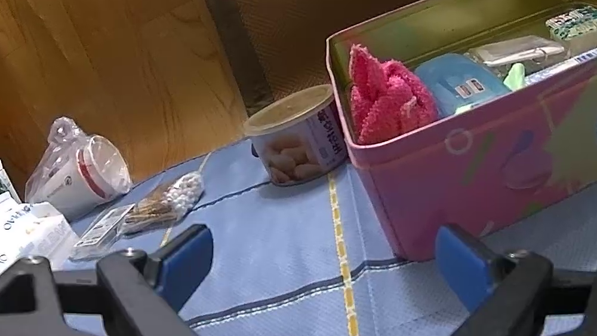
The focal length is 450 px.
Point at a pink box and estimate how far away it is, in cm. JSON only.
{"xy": [488, 165], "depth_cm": 20.0}
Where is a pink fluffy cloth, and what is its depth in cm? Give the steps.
Position in the image: (392, 101)
Endpoints: (350, 98), (418, 78)
Apparent span = √((418 − 350)² + (98 − 78)²) = 71 px
Physical span ≈ 5.0 cm
Distance = focal length × physical span ÷ apparent span = 450 × 5.0 ÷ 71 = 31.7 cm
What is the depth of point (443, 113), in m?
0.298
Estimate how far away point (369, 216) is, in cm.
27.3
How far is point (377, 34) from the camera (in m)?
0.477
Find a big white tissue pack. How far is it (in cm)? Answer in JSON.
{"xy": [0, 231], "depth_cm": 34.5}
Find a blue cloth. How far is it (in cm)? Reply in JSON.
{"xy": [282, 290], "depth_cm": 24.2}
